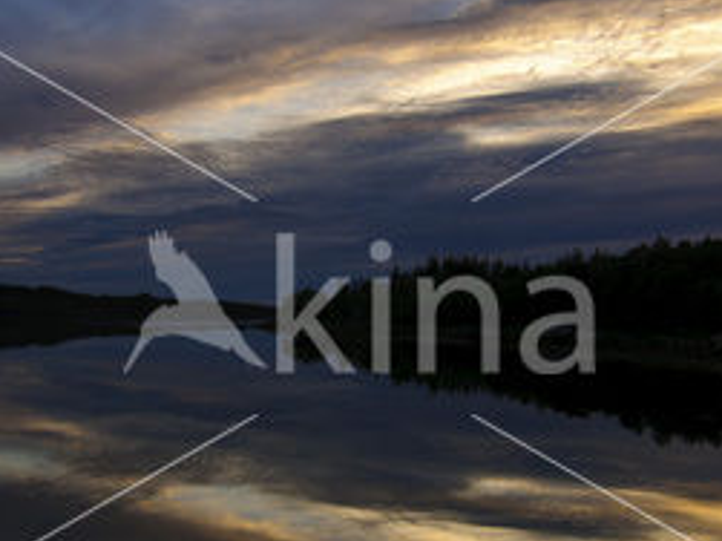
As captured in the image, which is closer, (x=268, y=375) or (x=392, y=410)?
(x=392, y=410)

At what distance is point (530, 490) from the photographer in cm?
1577

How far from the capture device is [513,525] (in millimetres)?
13327

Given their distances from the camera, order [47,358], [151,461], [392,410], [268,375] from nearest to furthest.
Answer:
[151,461] → [392,410] → [268,375] → [47,358]

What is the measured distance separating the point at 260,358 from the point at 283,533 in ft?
145

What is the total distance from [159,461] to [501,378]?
2563 cm

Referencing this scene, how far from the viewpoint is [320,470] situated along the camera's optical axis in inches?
691

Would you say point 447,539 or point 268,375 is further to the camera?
point 268,375

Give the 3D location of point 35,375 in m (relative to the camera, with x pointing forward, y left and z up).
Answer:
(39.11, 12.84, -4.24)

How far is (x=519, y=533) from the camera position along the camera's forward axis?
12797 mm

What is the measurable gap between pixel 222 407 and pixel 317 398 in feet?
14.2

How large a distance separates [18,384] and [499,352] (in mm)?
36520

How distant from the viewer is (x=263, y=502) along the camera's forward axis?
14.6 meters

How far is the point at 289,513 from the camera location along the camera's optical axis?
548 inches

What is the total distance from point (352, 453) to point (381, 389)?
15.9 m

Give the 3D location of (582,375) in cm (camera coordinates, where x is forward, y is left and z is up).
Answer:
(4449, -998, -483)

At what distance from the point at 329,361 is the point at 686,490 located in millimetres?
41867

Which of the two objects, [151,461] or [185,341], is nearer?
[151,461]

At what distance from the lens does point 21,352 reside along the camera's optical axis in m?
58.1

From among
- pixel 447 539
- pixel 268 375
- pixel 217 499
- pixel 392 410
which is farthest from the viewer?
pixel 268 375

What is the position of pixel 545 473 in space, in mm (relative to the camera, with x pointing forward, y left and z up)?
(17421, -3261, -3629)

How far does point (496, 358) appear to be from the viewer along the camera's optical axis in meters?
58.0

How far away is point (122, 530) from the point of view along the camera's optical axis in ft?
41.5
